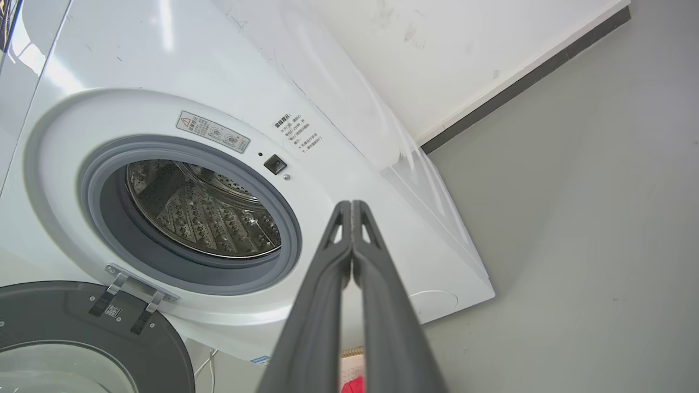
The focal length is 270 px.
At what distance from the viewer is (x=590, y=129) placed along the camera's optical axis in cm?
61.0

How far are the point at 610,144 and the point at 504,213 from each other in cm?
25.7

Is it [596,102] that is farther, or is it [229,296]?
[596,102]

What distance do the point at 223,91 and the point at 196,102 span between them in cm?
4.9

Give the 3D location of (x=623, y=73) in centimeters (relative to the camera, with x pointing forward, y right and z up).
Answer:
(63.3, 68.8, 29.7)

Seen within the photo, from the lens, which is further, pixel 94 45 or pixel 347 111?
pixel 347 111

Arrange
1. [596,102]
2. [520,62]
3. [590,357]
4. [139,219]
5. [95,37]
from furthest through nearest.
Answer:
[520,62] > [596,102] > [139,219] > [590,357] > [95,37]

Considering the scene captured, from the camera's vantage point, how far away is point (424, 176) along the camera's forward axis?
0.594 meters

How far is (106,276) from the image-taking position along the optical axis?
1.630 feet

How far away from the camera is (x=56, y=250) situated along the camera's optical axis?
438mm

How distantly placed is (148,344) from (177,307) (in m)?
0.086

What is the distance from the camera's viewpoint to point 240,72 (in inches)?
10.36

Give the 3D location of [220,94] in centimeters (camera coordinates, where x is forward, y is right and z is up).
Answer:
(27.6, -13.1, 10.2)

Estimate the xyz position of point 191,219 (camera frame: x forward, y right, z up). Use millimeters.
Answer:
(671, -390, -65)

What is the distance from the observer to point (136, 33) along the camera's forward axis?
0.243 m

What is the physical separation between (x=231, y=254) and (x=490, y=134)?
32.19 inches

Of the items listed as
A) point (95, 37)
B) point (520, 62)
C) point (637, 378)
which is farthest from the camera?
point (520, 62)

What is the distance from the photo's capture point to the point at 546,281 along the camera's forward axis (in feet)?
1.589

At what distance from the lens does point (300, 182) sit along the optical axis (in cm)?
36.5

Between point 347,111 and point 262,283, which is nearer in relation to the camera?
point 347,111

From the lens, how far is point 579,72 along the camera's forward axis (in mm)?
737

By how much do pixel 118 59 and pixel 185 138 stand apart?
100 mm

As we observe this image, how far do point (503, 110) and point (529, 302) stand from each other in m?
0.628
